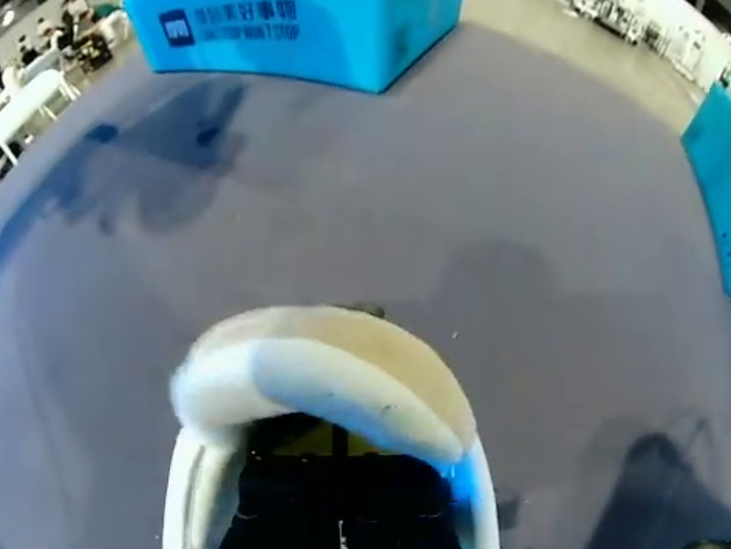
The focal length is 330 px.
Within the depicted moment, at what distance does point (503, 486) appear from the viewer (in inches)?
4.92

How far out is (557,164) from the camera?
0.228 m

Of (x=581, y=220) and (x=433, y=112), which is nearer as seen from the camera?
(x=581, y=220)

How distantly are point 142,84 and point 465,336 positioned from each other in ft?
1.647

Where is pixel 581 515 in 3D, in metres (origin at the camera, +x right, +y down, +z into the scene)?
(0.124, 0.127, 0.111)

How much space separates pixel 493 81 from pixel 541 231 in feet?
0.671

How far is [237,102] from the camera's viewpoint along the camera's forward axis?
26.5cm

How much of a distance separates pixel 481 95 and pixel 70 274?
1.310 feet

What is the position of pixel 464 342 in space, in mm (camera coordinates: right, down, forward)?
(51, 34, 160)

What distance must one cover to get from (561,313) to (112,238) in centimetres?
31.5

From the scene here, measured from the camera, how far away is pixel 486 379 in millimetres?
151

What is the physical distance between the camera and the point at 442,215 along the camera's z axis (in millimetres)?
197

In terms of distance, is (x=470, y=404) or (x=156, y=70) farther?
(x=156, y=70)

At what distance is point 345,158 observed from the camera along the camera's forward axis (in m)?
0.221

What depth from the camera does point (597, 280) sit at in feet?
0.583

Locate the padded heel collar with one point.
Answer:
[322,368]

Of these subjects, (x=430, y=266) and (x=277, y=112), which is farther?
(x=277, y=112)

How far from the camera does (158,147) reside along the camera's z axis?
0.792 feet
